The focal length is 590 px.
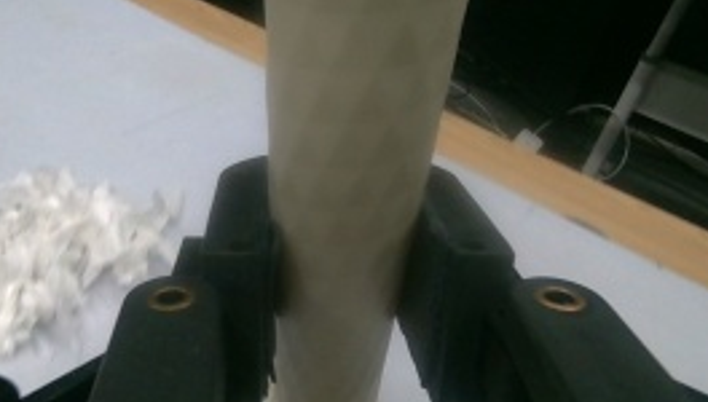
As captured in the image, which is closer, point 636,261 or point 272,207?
point 272,207

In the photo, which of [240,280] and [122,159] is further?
[122,159]

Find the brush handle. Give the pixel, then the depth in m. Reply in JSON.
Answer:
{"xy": [368, 30], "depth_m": 0.063}

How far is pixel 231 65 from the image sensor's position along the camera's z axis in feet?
1.609

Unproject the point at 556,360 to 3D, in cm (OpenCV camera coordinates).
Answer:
(2.1, 1.7, 6.3)

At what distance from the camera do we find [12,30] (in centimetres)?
47.8

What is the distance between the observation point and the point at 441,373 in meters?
0.084

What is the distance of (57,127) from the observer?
37.9 centimetres

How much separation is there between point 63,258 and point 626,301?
0.996 feet

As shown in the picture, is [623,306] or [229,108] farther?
[229,108]

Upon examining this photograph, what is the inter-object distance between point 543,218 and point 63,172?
0.296m

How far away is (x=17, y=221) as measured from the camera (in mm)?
284

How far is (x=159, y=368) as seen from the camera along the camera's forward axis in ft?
0.190

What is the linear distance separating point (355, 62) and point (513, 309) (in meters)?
0.036

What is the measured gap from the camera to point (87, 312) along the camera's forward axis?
26.9 cm

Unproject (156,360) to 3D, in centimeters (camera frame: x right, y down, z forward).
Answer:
(-2.1, 1.7, 5.9)

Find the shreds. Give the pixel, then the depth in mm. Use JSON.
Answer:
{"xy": [46, 242], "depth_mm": 272}

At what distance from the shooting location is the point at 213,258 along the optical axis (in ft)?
0.245

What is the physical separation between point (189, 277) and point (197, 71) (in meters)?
0.433
